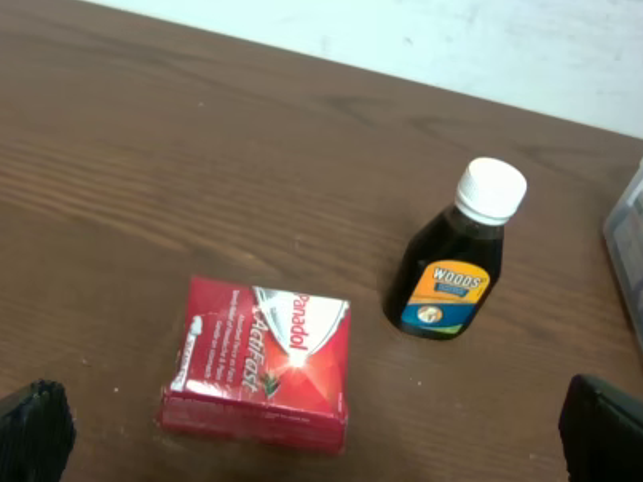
### With pixel columns counted from the left edge, is the centre column minus the white cap seen at [493, 182]'s column negative or positive?
Negative.

### In a vertically flipped version of this photo, is the white cap seen at [493, 182] on the left or right?
Right.

